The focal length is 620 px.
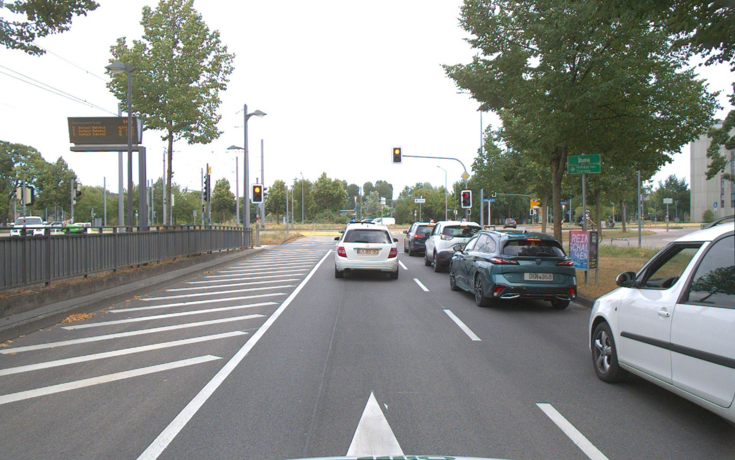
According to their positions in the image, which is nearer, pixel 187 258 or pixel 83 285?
pixel 83 285

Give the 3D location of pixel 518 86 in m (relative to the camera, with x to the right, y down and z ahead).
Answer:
(4.00, -3.65, 16.99)

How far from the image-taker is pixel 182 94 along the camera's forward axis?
17.0m

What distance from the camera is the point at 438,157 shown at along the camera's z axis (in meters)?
36.2

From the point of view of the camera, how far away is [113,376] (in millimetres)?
6083

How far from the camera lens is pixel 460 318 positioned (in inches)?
405

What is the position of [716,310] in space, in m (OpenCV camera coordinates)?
(2.49, 0.58, 4.48)

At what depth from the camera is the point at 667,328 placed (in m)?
5.13

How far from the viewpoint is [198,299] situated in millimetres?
12037

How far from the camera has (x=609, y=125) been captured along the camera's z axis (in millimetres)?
17273

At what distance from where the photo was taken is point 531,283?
1124 centimetres

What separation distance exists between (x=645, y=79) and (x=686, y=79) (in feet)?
5.25

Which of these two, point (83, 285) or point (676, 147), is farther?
point (676, 147)

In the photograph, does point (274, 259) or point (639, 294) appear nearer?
point (639, 294)

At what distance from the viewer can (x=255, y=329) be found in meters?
8.83

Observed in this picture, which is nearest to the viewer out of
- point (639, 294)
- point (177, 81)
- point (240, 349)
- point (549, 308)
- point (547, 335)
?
point (639, 294)

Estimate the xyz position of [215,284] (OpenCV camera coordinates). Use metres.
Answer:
(-3.78, 1.33, 14.79)

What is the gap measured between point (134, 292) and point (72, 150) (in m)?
4.88

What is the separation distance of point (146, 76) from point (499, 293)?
11165mm

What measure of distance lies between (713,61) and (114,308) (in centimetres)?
1047

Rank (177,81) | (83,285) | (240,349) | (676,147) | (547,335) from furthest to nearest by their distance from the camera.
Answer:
(177,81) → (676,147) → (83,285) → (547,335) → (240,349)

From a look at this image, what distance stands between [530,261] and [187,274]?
893cm

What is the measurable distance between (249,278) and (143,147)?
4.12 m
